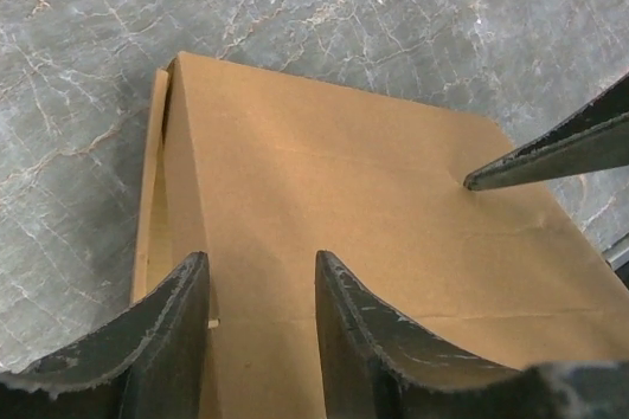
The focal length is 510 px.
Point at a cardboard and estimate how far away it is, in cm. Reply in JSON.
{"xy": [302, 166], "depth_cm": 20.1}
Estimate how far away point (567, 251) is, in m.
0.227
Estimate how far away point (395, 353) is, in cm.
7.9
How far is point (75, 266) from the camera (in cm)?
23.2
